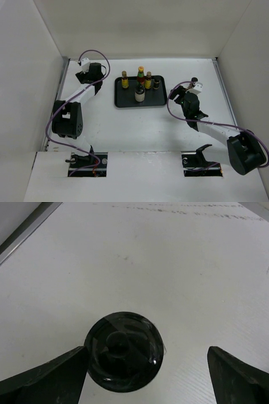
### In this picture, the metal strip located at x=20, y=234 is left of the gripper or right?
The metal strip located at x=20, y=234 lies to the gripper's left.

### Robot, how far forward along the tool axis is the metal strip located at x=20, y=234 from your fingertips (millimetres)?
The fingertips would draw level with the metal strip located at x=20, y=234 after a forward move of 212 millimeters.

